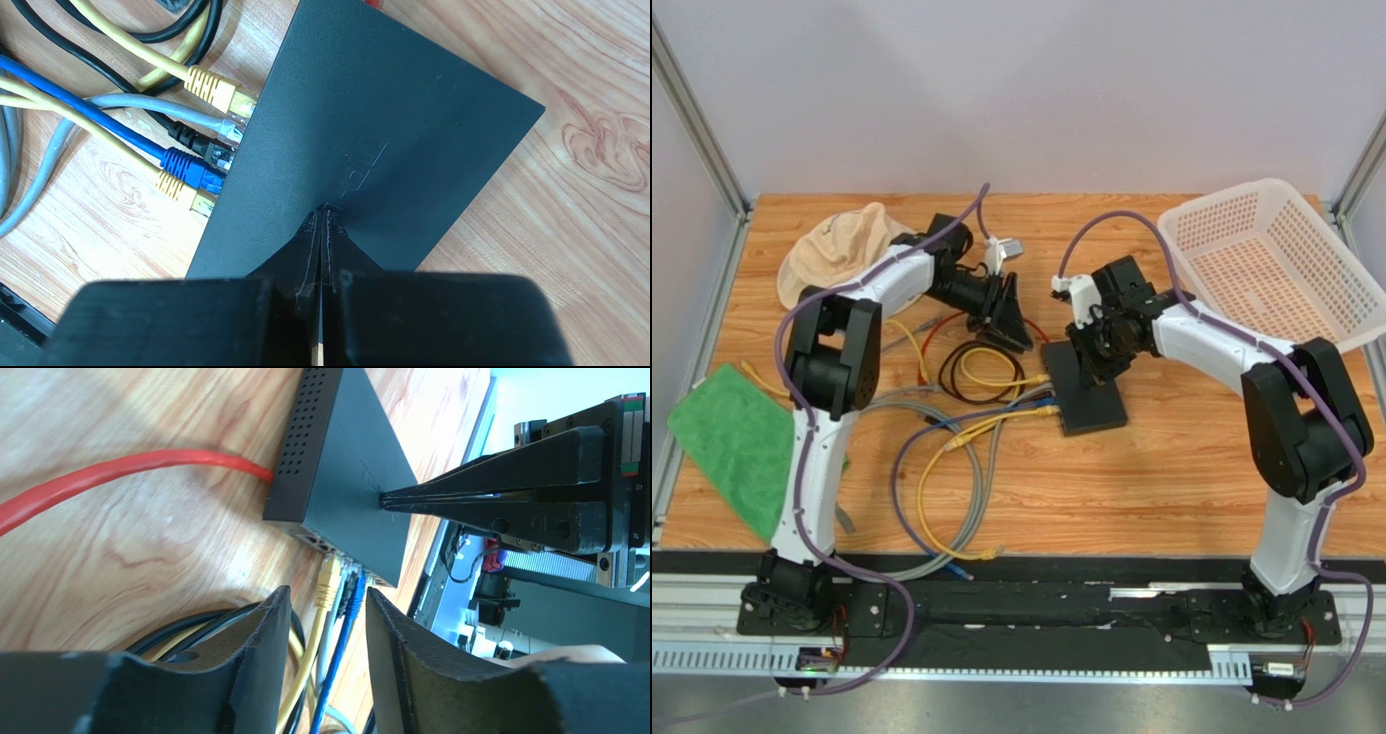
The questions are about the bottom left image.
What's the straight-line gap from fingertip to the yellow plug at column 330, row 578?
About 4.2 cm.

